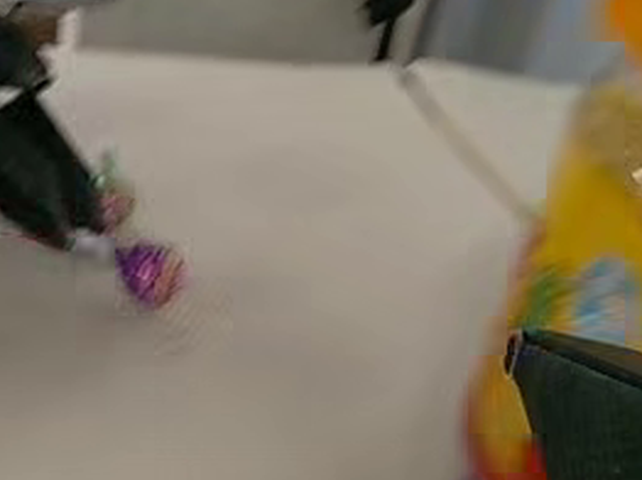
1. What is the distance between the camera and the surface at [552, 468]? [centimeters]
About 10.2 cm from the camera.
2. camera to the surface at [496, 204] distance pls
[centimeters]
Approximately 54.9 cm.
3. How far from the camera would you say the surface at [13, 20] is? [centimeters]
It's 38.0 cm away.
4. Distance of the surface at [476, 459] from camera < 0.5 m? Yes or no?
Yes
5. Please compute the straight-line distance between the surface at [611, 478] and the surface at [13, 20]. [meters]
I'd say 0.344 m.
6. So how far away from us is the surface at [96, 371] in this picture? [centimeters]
It's 35.7 cm away.
